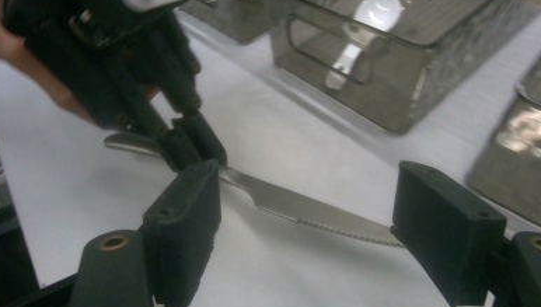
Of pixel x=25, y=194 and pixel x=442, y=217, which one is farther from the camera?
It's pixel x=25, y=194.
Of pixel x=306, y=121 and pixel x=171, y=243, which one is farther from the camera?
It's pixel x=306, y=121.
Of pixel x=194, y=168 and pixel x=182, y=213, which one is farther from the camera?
It's pixel x=194, y=168.
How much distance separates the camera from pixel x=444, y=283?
7.5 centimetres from the camera.
